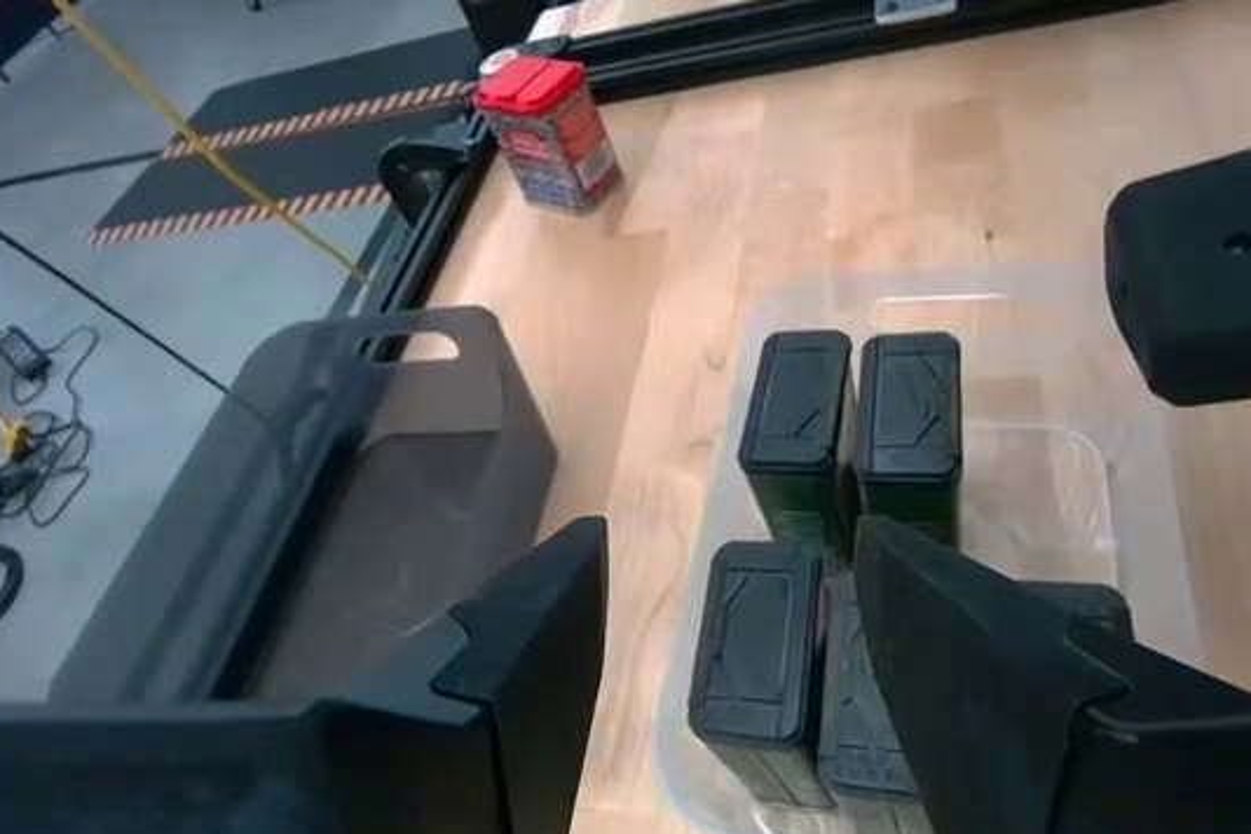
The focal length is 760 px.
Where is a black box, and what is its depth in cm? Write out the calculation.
Position in the image: (757, 666)
Opposite edges: (692, 678), (821, 673)
Apparent size = sqrt((821 - 692)^2 + (678 - 673)^2) = 129 px
True size ≈ 3.4 cm
Depth = focal length * true size / apparent size = 760 * 3.4 / 129 = 20.0 cm
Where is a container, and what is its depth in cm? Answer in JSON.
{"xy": [1064, 490], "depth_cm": 29.5}
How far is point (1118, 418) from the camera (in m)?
0.305
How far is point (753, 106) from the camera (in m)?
0.514
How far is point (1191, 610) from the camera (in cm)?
25.7
